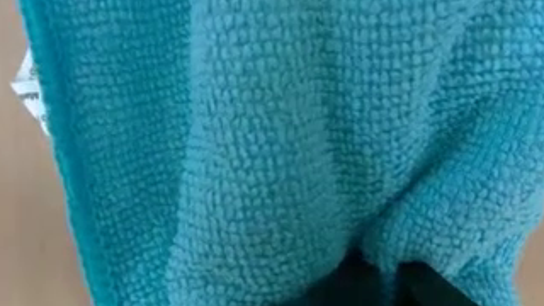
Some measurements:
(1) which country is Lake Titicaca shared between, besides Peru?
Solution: Bolivia
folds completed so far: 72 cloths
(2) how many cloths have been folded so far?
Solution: 72 cloths have been folded so far.
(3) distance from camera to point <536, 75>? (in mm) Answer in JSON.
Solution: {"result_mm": 93}
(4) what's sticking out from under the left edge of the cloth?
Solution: a small white tag with dark print
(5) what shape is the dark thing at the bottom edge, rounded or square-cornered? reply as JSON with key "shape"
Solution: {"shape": "rounded"}
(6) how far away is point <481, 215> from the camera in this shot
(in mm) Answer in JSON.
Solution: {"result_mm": 94}
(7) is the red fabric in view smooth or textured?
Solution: it's textured, but blue-teal, not red
